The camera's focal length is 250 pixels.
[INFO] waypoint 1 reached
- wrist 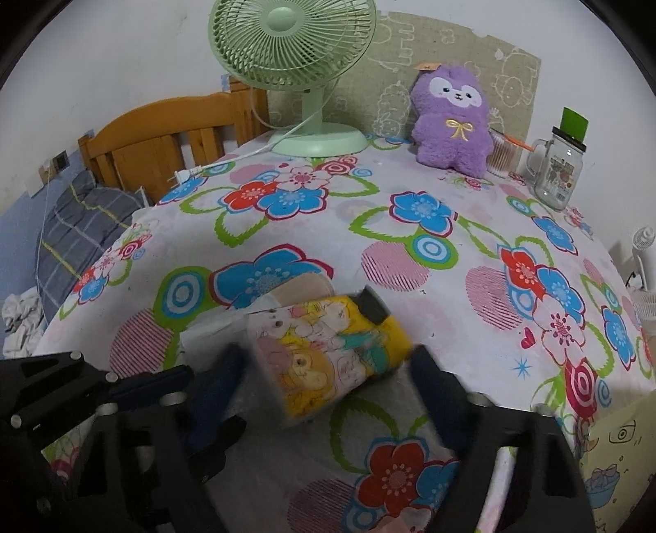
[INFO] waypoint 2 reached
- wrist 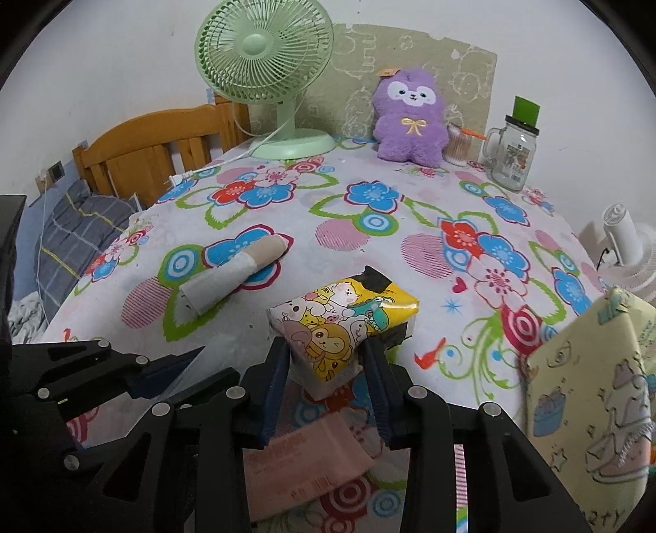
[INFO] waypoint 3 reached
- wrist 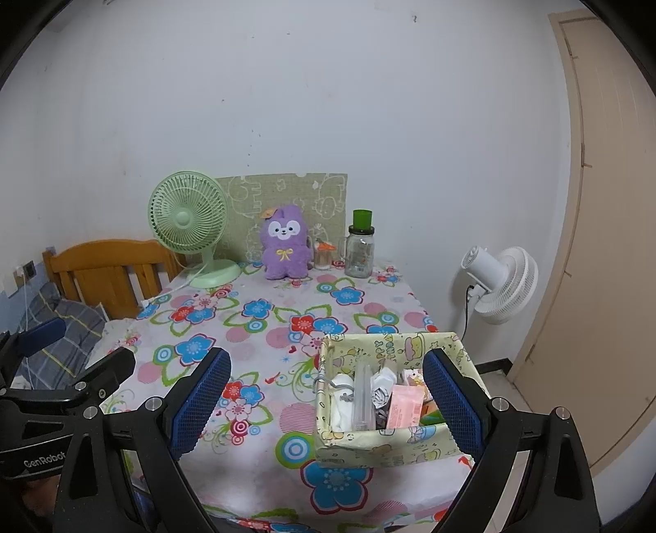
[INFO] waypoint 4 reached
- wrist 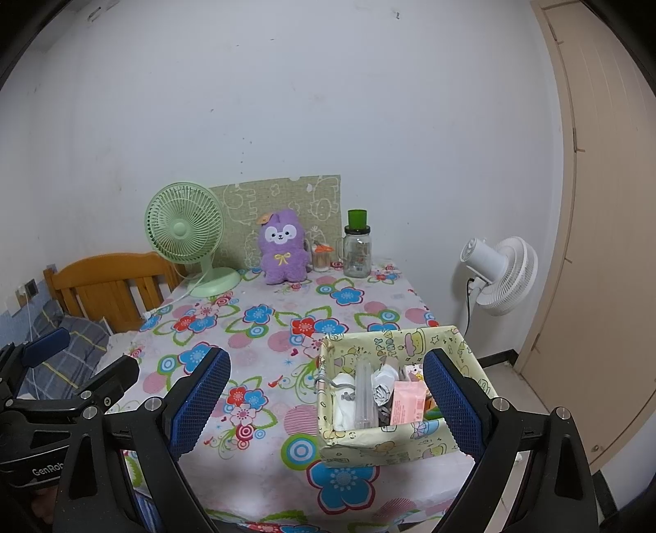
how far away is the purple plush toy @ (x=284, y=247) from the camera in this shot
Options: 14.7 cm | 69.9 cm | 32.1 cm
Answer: 69.9 cm
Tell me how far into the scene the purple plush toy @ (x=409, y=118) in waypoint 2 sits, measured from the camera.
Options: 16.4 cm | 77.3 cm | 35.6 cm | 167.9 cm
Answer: 35.6 cm
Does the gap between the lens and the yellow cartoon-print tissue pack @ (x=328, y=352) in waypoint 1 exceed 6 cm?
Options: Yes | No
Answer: Yes
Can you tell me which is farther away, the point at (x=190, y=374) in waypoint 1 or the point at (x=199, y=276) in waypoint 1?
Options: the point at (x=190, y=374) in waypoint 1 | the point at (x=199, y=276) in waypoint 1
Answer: the point at (x=199, y=276) in waypoint 1
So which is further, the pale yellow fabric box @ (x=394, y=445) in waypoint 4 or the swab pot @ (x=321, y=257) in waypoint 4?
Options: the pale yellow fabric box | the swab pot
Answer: the swab pot
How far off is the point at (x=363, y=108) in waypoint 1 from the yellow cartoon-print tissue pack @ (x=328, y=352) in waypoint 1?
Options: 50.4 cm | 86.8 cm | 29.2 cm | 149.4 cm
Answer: 50.4 cm
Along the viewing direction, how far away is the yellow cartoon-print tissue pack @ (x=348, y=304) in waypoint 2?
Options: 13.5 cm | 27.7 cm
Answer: 13.5 cm
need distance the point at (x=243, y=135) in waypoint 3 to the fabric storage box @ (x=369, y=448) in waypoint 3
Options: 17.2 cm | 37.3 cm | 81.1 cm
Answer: 81.1 cm
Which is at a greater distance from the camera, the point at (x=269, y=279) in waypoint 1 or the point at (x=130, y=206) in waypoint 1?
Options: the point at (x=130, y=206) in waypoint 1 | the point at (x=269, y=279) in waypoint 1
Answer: the point at (x=130, y=206) in waypoint 1
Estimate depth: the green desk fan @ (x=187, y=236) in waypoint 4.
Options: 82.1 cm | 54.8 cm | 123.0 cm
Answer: 54.8 cm
